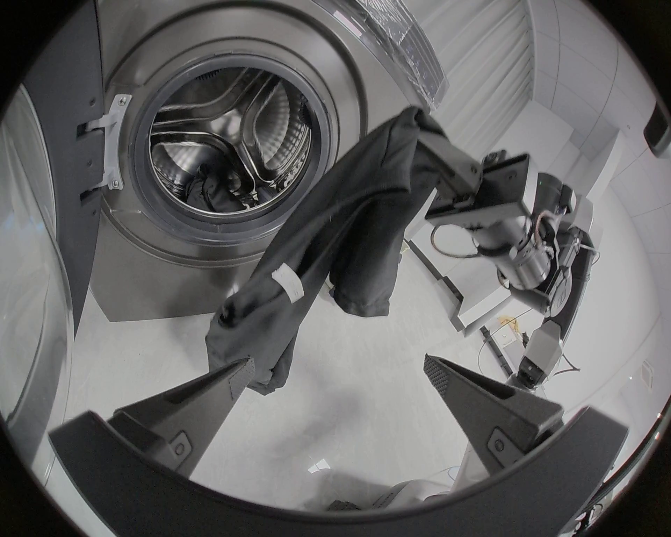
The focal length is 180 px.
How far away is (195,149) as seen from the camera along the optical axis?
360 millimetres

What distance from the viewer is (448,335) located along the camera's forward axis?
53.47 inches

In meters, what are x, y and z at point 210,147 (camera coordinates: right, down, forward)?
(-0.342, -0.330, 0.380)

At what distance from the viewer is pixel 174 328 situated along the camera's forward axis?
390 mm

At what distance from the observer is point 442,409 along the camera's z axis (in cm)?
73.2

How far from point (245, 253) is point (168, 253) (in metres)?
0.166

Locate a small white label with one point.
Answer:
(288, 282)

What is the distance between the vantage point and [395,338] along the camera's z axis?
36.58 inches

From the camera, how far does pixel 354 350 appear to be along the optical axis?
0.722 m

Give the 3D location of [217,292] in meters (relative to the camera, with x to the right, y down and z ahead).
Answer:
(-0.311, 0.065, 0.424)

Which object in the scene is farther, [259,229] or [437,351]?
[437,351]

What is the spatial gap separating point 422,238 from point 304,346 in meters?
2.272

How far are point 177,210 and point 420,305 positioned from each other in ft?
5.166

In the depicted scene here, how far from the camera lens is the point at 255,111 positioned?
35.9 cm

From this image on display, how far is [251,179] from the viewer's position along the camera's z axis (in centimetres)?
53.5

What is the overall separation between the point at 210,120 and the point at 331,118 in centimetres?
34.3

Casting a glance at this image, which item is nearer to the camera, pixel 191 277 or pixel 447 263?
pixel 191 277

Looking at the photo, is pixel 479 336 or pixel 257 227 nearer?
pixel 257 227
